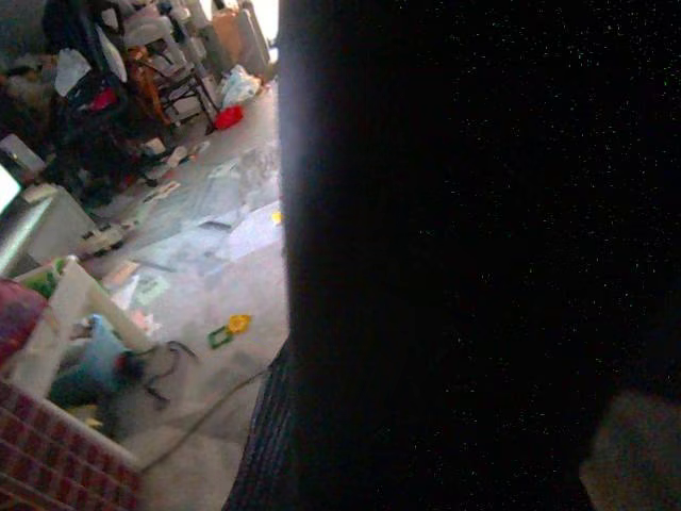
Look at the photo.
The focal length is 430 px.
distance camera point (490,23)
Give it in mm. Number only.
49

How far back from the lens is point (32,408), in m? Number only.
0.832

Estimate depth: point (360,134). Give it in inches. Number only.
2.1

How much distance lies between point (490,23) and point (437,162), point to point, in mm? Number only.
16

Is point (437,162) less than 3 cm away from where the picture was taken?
Nope.

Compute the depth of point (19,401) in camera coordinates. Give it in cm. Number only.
81.3

